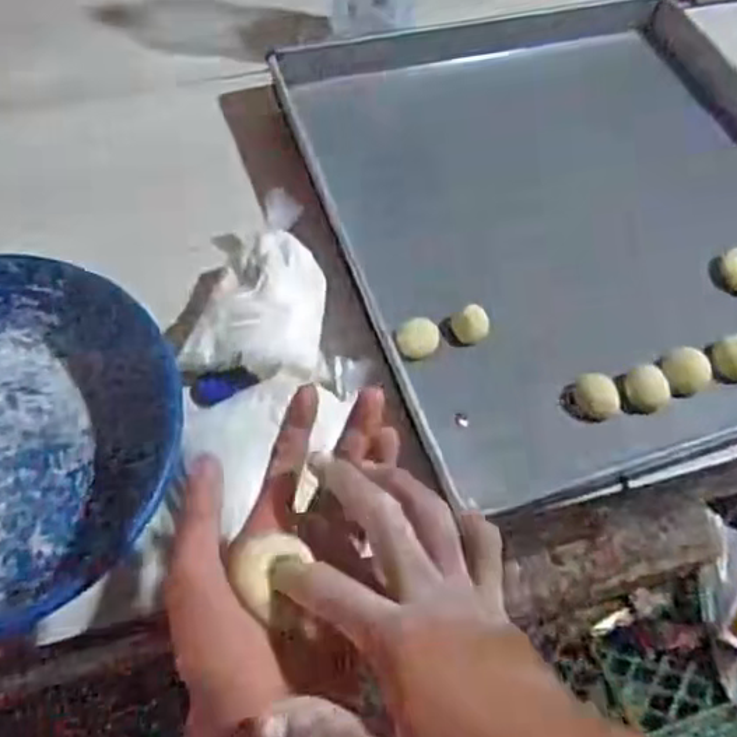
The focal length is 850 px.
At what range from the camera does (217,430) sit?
622mm

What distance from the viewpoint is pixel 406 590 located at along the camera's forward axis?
1.395 ft

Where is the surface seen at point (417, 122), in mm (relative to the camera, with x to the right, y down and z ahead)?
(45, -228, 767)

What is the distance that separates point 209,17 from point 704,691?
2.459 feet

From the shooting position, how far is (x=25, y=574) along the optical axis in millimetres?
577

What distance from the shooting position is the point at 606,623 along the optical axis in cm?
78.8

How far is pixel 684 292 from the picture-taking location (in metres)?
0.751

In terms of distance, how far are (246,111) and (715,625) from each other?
1.988ft

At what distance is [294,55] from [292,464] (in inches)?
18.09

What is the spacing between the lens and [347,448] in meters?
0.479

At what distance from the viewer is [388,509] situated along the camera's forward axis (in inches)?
17.00

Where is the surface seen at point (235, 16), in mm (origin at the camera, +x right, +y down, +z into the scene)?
(-134, -356, 816)

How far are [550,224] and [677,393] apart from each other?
0.613 ft

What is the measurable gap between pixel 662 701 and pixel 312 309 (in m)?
0.435

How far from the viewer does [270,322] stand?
0.636m

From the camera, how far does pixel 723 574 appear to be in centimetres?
77.6

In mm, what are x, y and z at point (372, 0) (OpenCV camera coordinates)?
(4, -347, 766)
